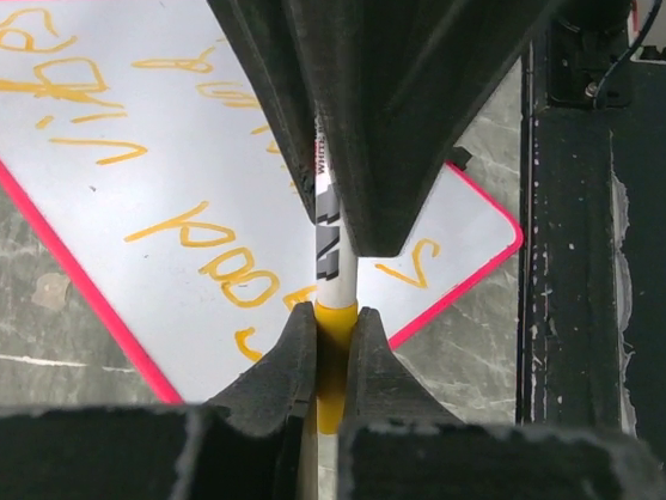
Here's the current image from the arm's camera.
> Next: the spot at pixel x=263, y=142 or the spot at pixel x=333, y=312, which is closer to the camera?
The spot at pixel x=333, y=312.
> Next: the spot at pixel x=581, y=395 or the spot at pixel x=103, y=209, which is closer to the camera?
The spot at pixel x=103, y=209.
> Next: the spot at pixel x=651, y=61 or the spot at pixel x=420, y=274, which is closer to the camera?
The spot at pixel x=420, y=274.
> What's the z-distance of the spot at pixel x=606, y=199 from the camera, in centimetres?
~40.0 cm.
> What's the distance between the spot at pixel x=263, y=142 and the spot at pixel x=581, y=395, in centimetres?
~28.2 cm.
